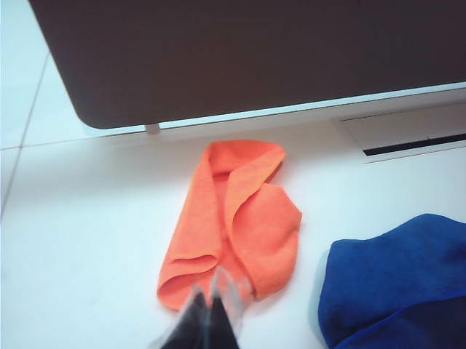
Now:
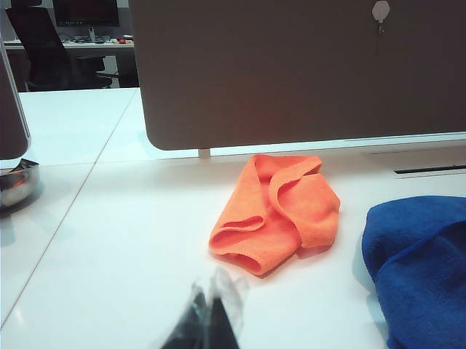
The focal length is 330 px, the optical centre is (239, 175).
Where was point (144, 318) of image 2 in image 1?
out of view
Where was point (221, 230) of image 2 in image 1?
[170, 273]
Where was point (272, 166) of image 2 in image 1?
[230, 160]
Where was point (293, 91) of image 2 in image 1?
[254, 54]
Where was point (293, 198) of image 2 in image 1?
[250, 219]
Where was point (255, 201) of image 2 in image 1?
[210, 219]
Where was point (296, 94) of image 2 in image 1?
[259, 57]
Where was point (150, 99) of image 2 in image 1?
[71, 74]
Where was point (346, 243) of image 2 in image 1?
[304, 273]
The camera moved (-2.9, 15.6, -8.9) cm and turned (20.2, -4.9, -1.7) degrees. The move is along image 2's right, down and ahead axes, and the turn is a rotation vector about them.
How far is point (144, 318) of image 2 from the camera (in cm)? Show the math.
In image 1: out of view, so can't triangulate
Depth by eye ≈ 30.0 cm
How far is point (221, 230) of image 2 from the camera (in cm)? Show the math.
In image 1: (170, 273)
Lens distortion: small
With the camera's turn undone = (170, 273) rotated by (-20.2, 4.9, 1.7) degrees = (184, 416)
Disparity in y = 416 - 230 = 186 px
Pixels from centre = 416 - 175 = 241 px
Depth = (focal length × move down - pixels from centre × move ahead) / disparity = (330 × 15.6 - 241 × (-8.9)) / 186 = (5148 - (-2144.9)) / 186 = 7292.9 / 186 = 39.2 cm
